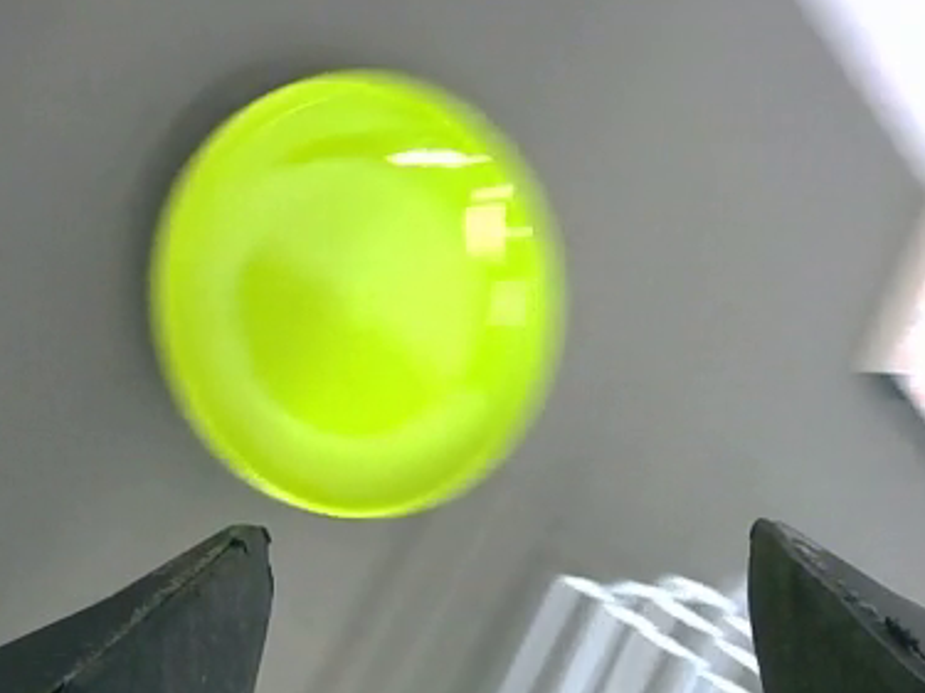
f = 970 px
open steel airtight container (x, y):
No open steel airtight container visible.
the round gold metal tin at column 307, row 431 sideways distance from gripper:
Not in frame.
